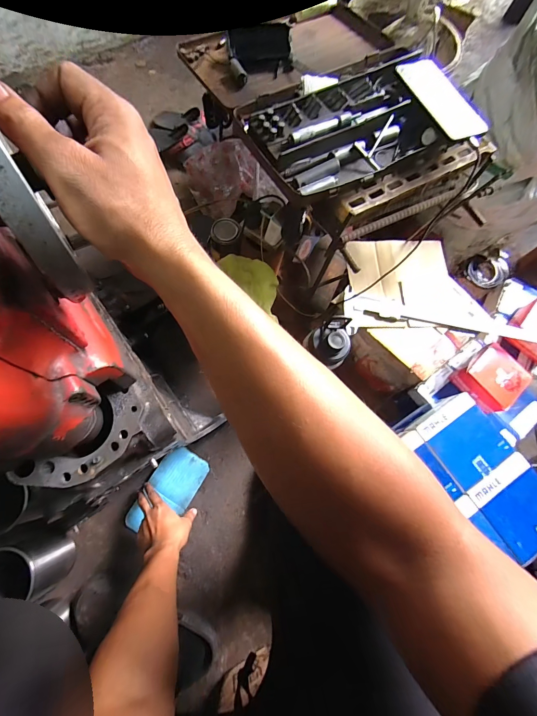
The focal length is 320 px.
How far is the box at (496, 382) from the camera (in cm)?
64.8
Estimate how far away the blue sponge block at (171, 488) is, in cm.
66.5
